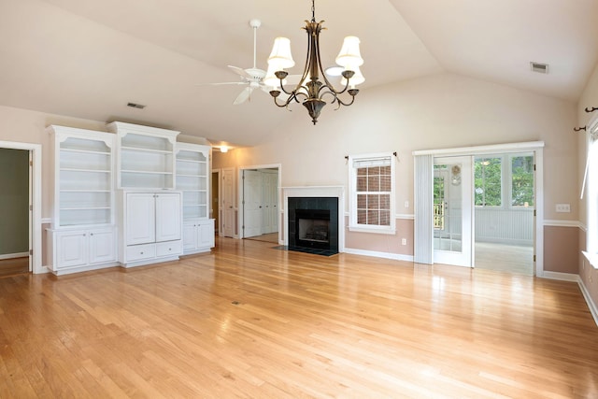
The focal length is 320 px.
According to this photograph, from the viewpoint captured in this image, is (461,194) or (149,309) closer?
(149,309)

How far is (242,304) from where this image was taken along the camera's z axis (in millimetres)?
3752

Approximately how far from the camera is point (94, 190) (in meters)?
5.77

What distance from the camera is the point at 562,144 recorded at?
470 cm

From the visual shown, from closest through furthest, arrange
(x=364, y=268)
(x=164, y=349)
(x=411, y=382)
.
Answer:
(x=411, y=382)
(x=164, y=349)
(x=364, y=268)

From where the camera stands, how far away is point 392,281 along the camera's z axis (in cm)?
471

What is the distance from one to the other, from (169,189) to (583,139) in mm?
6699

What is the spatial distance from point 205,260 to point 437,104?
17.4ft

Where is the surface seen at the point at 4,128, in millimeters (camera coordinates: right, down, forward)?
(-4633, -1116, 5004)

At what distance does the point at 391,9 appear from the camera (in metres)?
3.80

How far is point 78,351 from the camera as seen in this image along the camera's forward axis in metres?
2.60

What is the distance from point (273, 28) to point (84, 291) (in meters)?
4.35

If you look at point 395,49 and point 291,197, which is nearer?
point 395,49

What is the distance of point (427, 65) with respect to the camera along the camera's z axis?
5410 mm

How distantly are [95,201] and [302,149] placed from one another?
14.5 feet

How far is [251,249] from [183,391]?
549 cm

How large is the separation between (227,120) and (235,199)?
110 inches

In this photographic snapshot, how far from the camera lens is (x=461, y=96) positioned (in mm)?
5527

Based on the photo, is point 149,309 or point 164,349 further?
point 149,309

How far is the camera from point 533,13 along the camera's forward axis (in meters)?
2.70

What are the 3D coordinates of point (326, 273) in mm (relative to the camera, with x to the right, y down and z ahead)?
(453, 1214, 5238)

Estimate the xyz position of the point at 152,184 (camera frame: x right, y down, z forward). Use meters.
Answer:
(-3.10, -0.32, 6.75)

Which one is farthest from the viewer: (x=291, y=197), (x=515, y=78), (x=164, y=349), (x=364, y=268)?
(x=291, y=197)
